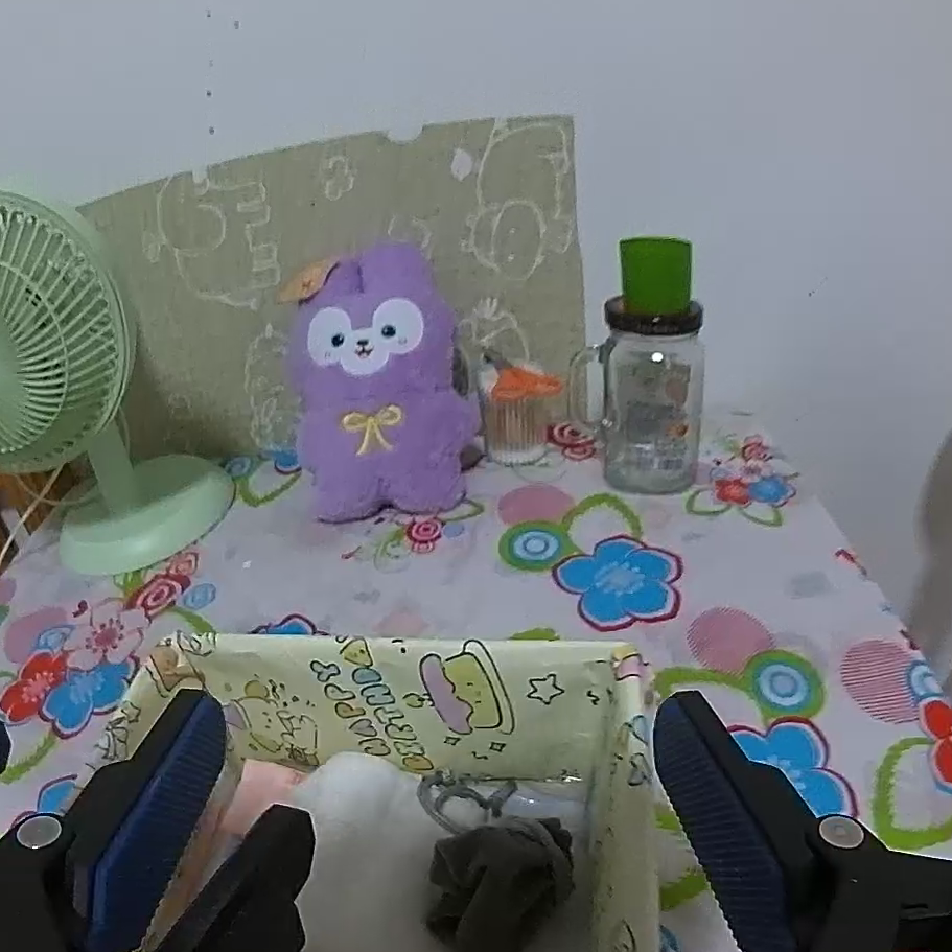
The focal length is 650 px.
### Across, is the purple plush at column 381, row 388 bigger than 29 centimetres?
no

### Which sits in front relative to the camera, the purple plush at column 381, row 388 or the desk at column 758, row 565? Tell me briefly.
Going with the desk.

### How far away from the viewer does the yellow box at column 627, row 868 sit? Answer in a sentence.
I'd say 15.4 centimetres.

